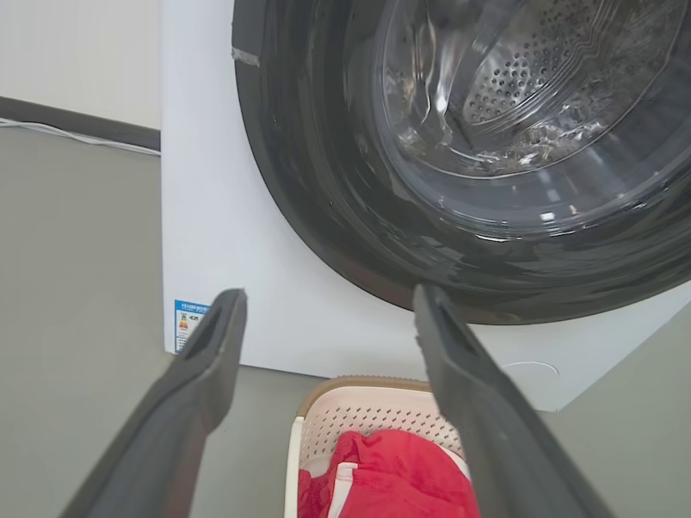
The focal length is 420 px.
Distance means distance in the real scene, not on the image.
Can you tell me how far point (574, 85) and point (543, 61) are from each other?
4.0 centimetres

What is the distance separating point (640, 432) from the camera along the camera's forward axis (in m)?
0.649

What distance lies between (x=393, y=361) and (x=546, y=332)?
0.641 ft

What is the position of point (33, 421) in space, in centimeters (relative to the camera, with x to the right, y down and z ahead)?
(-37.4, 19.4, 48.9)

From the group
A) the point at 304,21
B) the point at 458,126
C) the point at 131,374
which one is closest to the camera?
the point at 304,21

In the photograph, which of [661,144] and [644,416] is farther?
[644,416]

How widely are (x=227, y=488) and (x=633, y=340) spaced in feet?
1.725

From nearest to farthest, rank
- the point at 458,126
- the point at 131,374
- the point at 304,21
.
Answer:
1. the point at 304,21
2. the point at 458,126
3. the point at 131,374

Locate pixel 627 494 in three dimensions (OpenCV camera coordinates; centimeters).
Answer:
(37.7, 31.5, 57.2)

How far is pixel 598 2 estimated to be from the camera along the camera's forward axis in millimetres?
316

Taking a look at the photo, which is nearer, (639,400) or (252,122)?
(252,122)

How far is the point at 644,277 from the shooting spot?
0.404 m

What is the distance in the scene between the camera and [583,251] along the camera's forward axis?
40.1 cm

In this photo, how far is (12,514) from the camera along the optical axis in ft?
1.386

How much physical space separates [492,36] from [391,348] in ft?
1.236

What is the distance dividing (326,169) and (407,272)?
13.7cm

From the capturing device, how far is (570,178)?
40.3 centimetres

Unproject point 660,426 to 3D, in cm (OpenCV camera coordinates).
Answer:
(49.0, 26.1, 66.5)

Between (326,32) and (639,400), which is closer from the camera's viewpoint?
(326,32)

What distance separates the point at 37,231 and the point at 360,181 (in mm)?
618

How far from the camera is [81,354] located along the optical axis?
0.562 meters

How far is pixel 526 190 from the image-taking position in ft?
1.346

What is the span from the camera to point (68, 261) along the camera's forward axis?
658 mm
